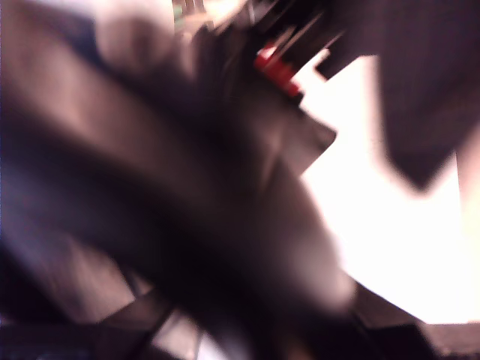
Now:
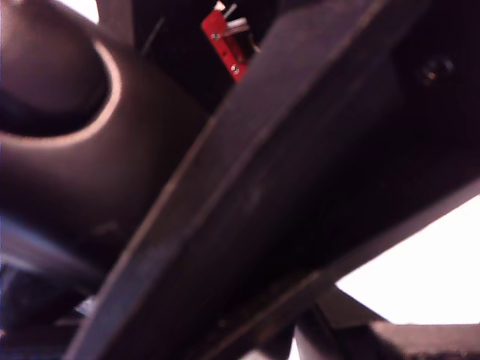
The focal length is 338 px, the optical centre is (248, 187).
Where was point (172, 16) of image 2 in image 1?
moved
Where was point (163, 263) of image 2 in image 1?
on the gripper
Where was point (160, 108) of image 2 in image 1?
moved
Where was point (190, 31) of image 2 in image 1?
moved
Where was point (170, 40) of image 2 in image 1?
moved
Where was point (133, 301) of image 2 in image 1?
on the gripper
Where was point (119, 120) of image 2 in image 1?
moved
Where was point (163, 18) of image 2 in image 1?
moved
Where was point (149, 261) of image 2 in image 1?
on the gripper
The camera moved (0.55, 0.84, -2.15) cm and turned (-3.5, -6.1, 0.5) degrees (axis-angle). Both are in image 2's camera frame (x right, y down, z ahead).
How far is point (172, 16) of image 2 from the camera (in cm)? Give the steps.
Match in image 1: it moved, so can't triangulate
Estimated depth ≈ 8.3 cm
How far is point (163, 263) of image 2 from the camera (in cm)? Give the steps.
Match in image 1: it moves with the camera, so can't triangulate
Estimated depth ≈ 4.5 cm
